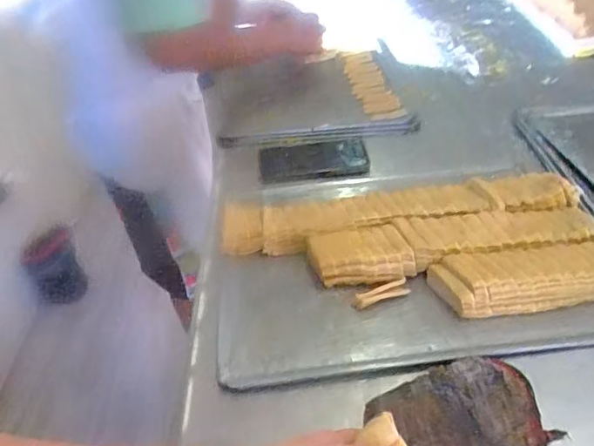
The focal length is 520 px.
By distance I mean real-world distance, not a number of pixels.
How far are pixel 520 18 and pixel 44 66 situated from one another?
105.7cm

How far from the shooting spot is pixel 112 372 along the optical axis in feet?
5.80

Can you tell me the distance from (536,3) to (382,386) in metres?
1.19

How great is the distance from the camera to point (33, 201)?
166.4 centimetres

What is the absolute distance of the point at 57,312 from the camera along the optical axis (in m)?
1.77

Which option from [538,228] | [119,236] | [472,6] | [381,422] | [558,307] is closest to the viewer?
[381,422]

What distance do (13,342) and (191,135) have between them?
45.45 inches

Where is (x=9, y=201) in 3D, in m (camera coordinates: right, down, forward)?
(-0.921, -0.068, 1.654)

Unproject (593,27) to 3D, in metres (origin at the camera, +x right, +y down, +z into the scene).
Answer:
(0.623, -0.411, 1.087)

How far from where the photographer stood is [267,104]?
1.13 m

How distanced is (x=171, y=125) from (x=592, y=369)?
2.772 feet

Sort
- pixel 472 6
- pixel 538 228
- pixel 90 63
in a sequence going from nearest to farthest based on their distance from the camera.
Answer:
pixel 538 228
pixel 90 63
pixel 472 6

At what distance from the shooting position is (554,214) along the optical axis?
24.92 inches

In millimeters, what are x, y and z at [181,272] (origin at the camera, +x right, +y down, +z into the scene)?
(-251, 107, 1126)

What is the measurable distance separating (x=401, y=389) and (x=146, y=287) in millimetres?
1427

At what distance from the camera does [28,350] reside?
174.5 cm

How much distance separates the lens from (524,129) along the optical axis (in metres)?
0.81

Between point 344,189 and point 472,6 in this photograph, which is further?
point 472,6

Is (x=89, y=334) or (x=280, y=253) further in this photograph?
(x=89, y=334)

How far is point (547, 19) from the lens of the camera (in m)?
1.24

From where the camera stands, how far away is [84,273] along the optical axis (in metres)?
1.76

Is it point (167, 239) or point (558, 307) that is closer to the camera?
point (558, 307)

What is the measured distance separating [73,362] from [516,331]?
162.4 cm
